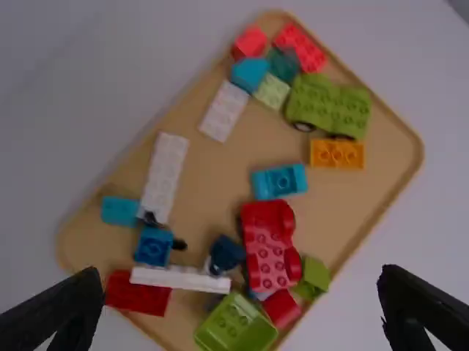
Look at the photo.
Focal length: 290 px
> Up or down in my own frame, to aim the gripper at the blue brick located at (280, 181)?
down
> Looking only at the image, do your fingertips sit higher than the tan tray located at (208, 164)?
no
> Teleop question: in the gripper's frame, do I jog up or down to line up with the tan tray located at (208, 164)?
down
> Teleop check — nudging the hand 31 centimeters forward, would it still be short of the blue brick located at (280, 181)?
no
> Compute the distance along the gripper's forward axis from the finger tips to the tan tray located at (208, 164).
approximately 22.9 centimeters
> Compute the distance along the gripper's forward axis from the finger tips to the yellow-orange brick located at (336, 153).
approximately 23.3 centimeters
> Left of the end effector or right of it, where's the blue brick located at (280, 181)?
right
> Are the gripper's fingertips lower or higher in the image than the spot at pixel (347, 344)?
higher
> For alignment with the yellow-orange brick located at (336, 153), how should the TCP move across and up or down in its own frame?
10.8 centimeters right; 4.5 centimeters down
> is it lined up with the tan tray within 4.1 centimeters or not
no
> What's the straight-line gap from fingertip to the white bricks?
approximately 23.9 centimeters
